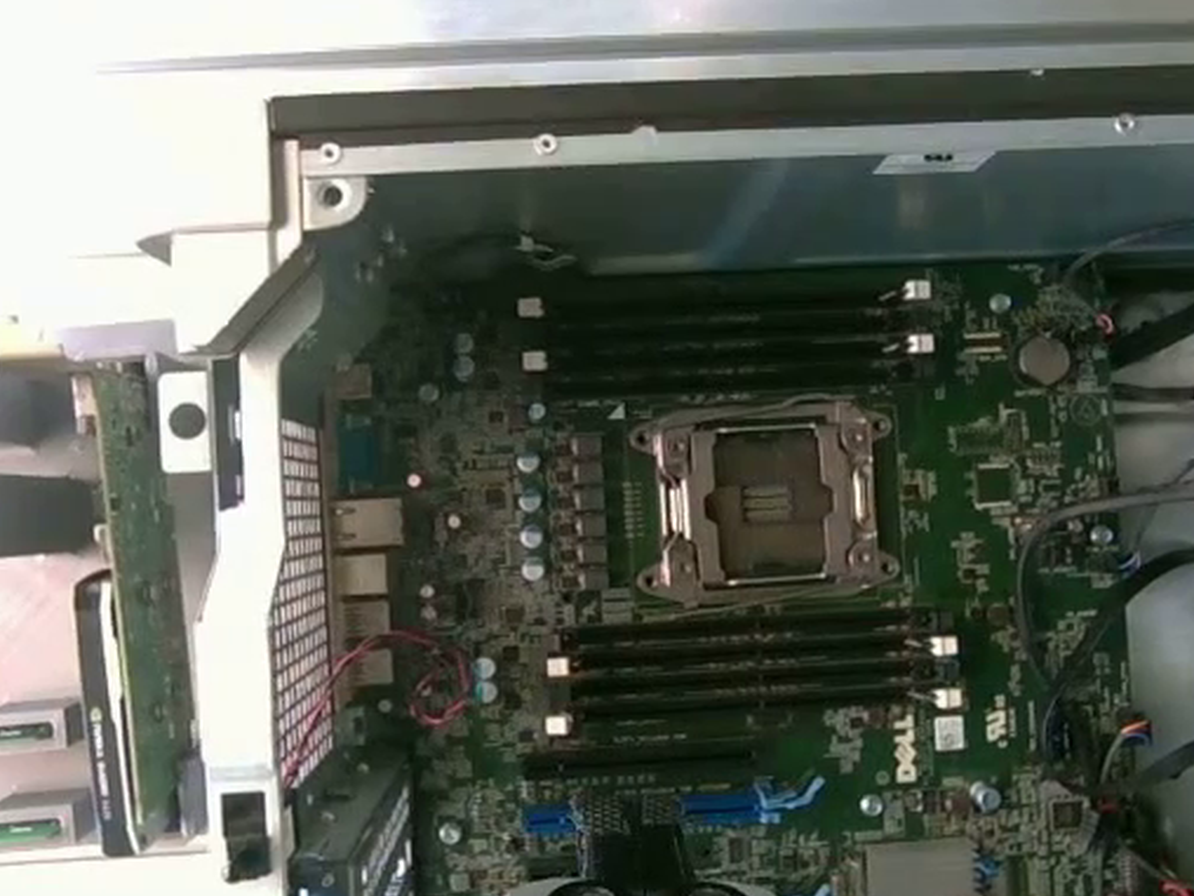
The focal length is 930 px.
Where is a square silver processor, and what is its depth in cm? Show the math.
Position in the image: (765, 487)
Opposite edges: (662, 508), (873, 495)
Span in pixels = √((873 - 662)² + (508 - 495)²) = 211 px
True span ≈ 8.2 cm
Depth = focal length × true span / span in pixels = 930 × 8.2 / 211 = 36.1 cm
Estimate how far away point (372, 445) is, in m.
0.356
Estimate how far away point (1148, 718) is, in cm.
37.9
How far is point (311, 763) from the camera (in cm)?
29.2
